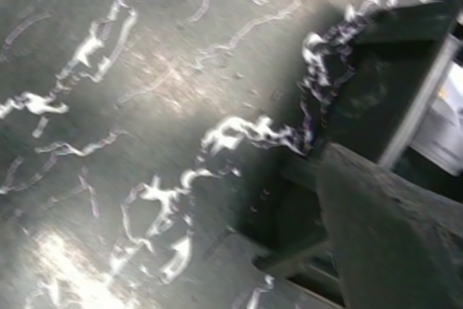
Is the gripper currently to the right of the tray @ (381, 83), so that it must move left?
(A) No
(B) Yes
A
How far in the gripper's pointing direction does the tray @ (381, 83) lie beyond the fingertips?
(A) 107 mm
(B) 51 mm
A
